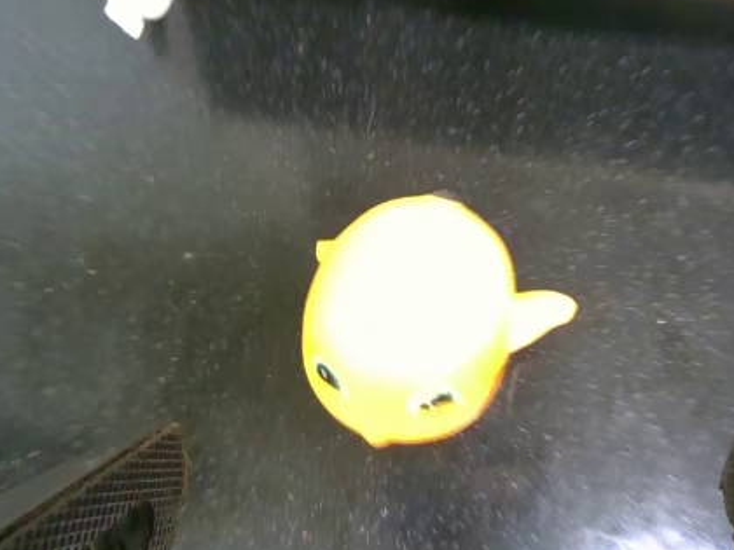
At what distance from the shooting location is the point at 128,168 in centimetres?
33.0

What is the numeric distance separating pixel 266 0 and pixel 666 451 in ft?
1.086

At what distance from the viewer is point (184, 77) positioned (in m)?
0.344

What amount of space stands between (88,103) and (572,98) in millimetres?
278

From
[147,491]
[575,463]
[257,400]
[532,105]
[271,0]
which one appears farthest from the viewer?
[271,0]

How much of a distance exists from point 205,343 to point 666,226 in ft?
0.775

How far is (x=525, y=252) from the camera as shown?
27.6cm

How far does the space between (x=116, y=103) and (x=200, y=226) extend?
100 millimetres

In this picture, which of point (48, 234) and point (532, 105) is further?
point (48, 234)

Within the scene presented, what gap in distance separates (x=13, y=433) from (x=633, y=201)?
12.90 inches

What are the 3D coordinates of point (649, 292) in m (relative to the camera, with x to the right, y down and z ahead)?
(0.135, 0.008, 0.259)

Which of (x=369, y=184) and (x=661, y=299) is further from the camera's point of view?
(x=369, y=184)

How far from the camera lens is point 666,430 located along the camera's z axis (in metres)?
0.239

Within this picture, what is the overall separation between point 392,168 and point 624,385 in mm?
159

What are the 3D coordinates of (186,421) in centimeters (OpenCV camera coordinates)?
(-8.5, 7.0, 27.8)

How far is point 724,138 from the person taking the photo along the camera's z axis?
277mm

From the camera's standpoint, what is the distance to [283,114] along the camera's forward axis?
325 millimetres

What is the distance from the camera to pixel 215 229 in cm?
30.9

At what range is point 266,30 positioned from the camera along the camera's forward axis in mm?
345

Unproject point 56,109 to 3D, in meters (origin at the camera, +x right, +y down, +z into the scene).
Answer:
(-0.181, -0.097, 0.352)

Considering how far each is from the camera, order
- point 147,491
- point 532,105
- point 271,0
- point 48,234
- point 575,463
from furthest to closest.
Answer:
1. point 271,0
2. point 48,234
3. point 532,105
4. point 575,463
5. point 147,491

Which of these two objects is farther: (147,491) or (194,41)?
(194,41)

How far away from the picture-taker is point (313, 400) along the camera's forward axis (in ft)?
0.890
